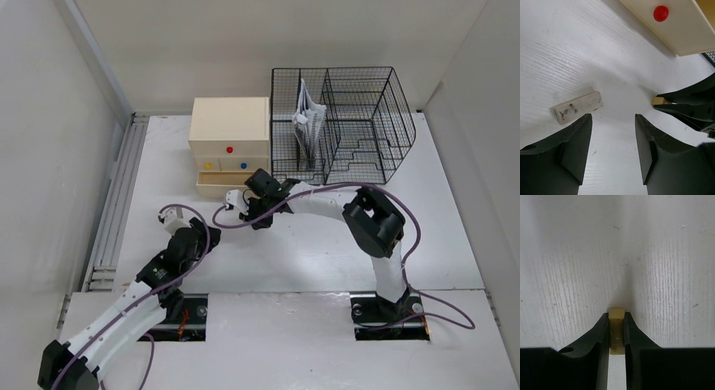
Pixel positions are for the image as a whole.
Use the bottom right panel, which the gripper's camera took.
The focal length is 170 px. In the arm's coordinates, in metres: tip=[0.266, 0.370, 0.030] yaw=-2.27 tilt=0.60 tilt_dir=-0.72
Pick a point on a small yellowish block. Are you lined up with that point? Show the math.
Small yellowish block: at (617, 330)
Spot straight below the gripper: (617, 316)
Error right in the image ≈ 0.000 m
Error up in the image ≈ -0.003 m
Image right, in the arm's axes = (cos(yaw), sin(yaw)) = (cos(-2.27), sin(-2.27)) = (-0.644, -0.765)
Image up, in the arm's axes = (-sin(yaw), cos(yaw)) = (0.765, -0.644)
Move = error right * image right + error up * image up = 0.000 * (-0.644, -0.765) + (-0.003) * (0.765, -0.644) = (-0.002, 0.002) m
Goal = tip + move = (0.266, 0.370) + (-0.002, 0.002) = (0.264, 0.372) m
Length of the move = sqrt((-0.002)^2 + 0.002^2) = 0.003 m
Lined up (within 0.02 m)? 0.003 < 0.02, so yes
